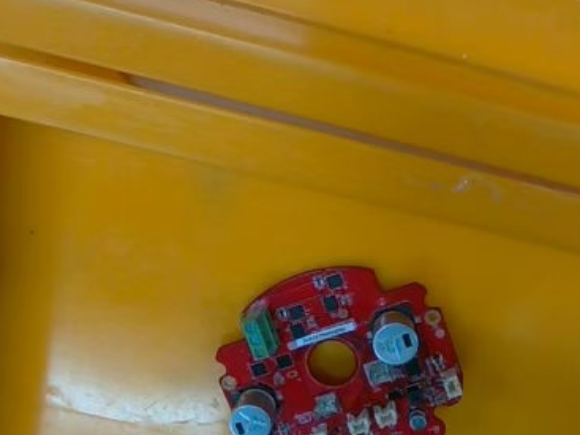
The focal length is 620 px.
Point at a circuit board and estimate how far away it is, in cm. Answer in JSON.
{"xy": [269, 386], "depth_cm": 24.7}
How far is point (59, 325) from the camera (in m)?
0.251
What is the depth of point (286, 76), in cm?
14.9
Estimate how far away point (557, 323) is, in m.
0.241
